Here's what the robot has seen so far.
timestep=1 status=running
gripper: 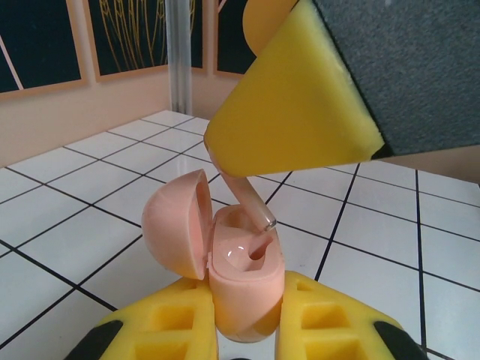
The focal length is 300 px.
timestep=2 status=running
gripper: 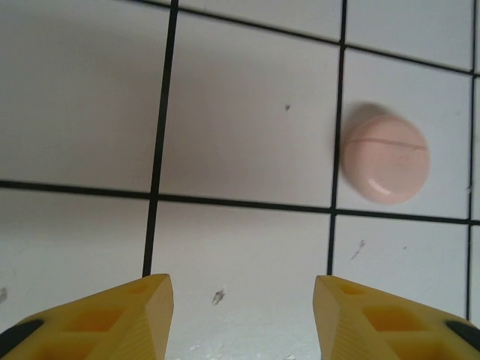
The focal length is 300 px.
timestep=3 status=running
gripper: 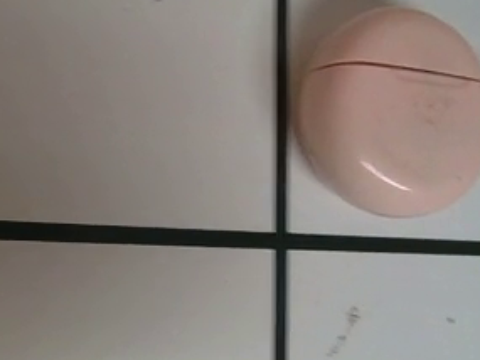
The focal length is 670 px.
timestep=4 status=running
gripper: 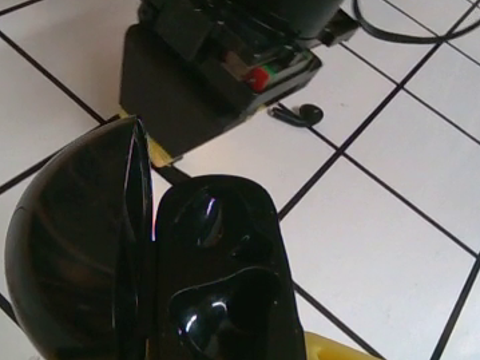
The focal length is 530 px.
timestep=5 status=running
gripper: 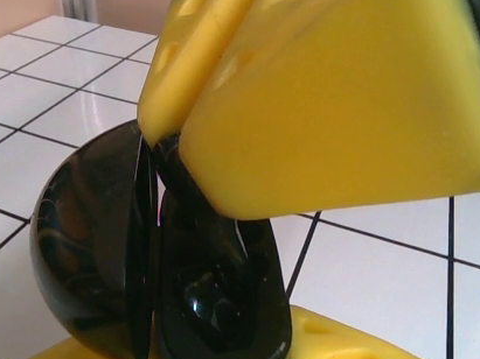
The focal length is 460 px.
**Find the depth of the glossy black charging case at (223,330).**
About 2.6 inches

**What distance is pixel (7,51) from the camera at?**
About 23.3 inches

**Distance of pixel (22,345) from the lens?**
About 10.4 inches

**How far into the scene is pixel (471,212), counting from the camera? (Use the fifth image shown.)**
About 15.5 inches

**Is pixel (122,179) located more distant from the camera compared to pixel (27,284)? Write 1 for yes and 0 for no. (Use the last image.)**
0

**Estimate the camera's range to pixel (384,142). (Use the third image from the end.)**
About 6.1 inches

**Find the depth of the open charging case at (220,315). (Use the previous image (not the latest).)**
About 3.0 inches

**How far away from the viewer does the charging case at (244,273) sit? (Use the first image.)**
About 2.9 inches

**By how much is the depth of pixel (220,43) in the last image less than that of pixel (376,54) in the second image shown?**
4.3 inches

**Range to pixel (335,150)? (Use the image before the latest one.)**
About 12.8 inches

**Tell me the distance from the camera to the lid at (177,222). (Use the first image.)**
About 2.8 inches

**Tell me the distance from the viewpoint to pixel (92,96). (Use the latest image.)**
About 20.0 inches

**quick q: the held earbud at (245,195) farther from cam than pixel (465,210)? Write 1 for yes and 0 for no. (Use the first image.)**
0

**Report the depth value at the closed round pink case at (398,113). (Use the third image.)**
About 6.2 inches

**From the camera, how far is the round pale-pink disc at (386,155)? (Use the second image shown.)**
About 6.2 inches

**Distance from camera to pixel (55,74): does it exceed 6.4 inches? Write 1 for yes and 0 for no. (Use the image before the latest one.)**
1

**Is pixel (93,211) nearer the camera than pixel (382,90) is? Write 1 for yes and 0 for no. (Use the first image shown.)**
0

